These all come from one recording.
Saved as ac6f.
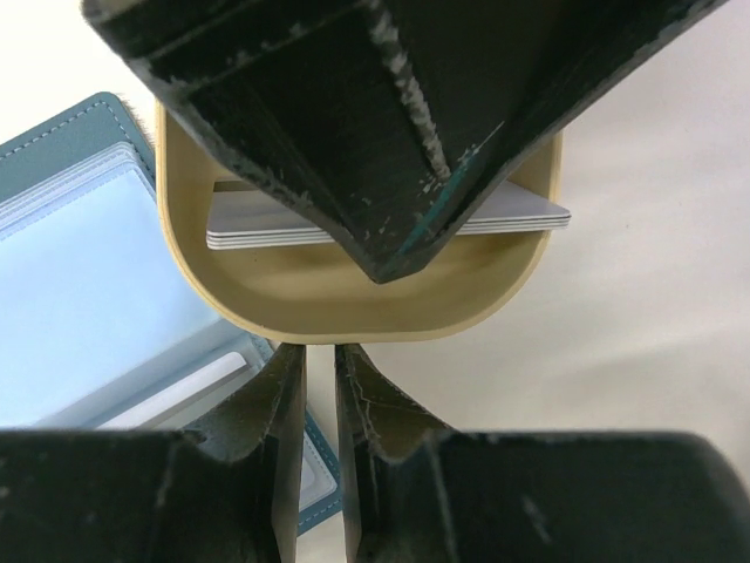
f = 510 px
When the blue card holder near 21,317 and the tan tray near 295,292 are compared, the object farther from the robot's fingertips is the blue card holder.
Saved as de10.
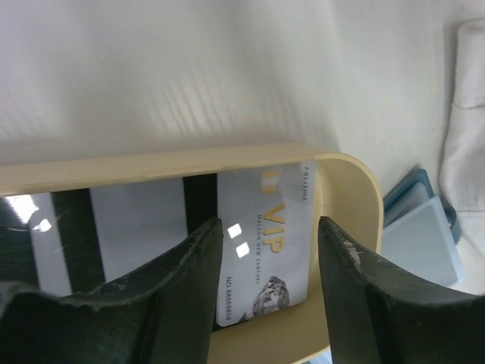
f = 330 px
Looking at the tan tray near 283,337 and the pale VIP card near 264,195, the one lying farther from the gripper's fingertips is the tan tray.
